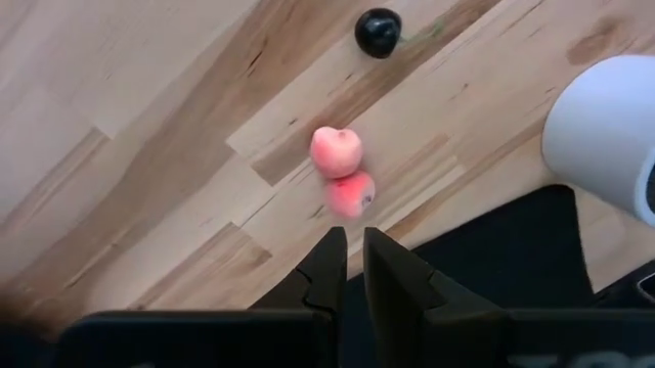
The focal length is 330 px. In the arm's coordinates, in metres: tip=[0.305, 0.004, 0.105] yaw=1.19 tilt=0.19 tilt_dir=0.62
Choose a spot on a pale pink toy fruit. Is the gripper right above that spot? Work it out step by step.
Pale pink toy fruit: pixel (335, 148)
Going straight down, the gripper lands at: (321, 149)
Gap right in the picture ≈ 0.009 m
Gap up in the picture ≈ 0.000 m
Picture right, in the arm's axes = (cos(yaw), sin(yaw)) = (cos(1.19), sin(1.19)) = (0.372, 0.928)
Picture up, in the arm's axes = (-sin(yaw), cos(yaw)) = (-0.928, 0.372)
Move = gap right · picture right + gap up · picture up = 0.009 · (0.372, 0.928) + 0.000 · (-0.928, 0.372) = (0.003, 0.008) m
New position = tip + move = (0.305, 0.004) + (0.003, 0.008) = (0.308, 0.012) m
Length of the move = √(0.003² + 0.008²) = 0.009 m
Lined up (within 0.02 m)? 0.009 < 0.02, so yes
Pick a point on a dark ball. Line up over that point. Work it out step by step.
Dark ball: pixel (379, 26)
Going straight down, the gripper lands at: (321, 149)
Gap right in the picture ≈ 0.032 m
Gap up in the picture ≈ 0.066 m
Picture right, in the arm's axes = (cos(yaw), sin(yaw)) = (cos(1.19), sin(1.19)) = (0.372, 0.928)
Picture up, in the arm's axes = (-sin(yaw), cos(yaw)) = (-0.928, 0.372)
Move = gap right · picture right + gap up · picture up = 0.032 · (0.372, 0.928) + 0.066 · (-0.928, 0.372) = (-0.049, 0.054) m
New position = tip + move = (0.305, 0.004) + (-0.049, 0.054) = (0.256, 0.058) m
Length of the move = √((-0.049)² + 0.054²) = 0.073 m
Already lined up (within 0.02 m)? 0.073 ≥ 0.02, so no
